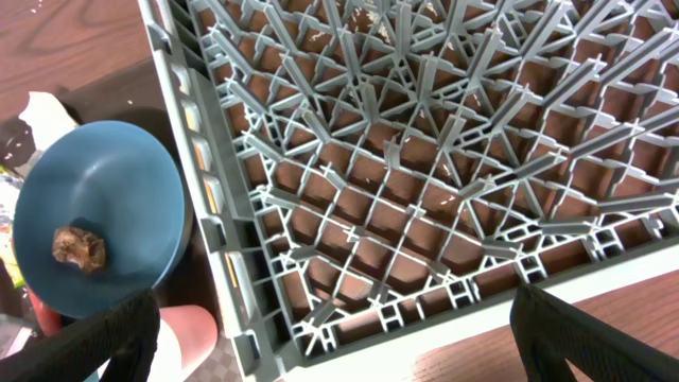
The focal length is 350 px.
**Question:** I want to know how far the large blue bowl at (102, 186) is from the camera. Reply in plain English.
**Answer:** It's roughly 40.2 centimeters from the lens.

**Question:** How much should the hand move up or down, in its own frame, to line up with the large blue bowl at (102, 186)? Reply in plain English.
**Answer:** It's 9.3 centimeters down in the gripper's frame.

